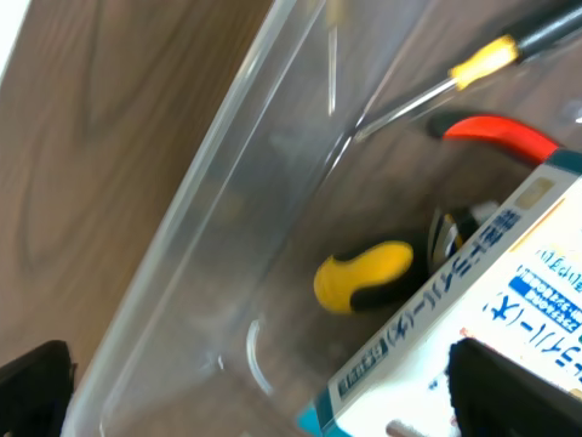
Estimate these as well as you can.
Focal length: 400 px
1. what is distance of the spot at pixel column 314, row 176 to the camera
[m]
0.211 metres
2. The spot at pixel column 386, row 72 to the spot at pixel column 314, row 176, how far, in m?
0.062 metres
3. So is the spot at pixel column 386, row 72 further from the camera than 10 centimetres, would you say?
yes
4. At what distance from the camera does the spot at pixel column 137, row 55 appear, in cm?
25.4 centimetres
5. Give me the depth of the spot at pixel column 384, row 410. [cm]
14.2 centimetres
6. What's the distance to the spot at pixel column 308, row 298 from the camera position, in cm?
21.3 centimetres
